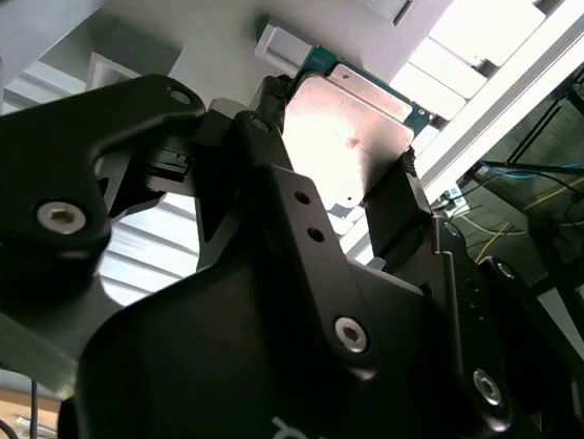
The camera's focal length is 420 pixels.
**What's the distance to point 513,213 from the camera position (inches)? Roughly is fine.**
about 53in

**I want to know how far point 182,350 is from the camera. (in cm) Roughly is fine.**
about 6cm

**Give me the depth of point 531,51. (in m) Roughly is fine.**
about 0.22m

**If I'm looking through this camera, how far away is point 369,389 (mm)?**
about 71mm

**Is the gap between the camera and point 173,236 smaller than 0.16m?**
no

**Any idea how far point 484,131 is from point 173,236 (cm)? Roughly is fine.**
about 24cm

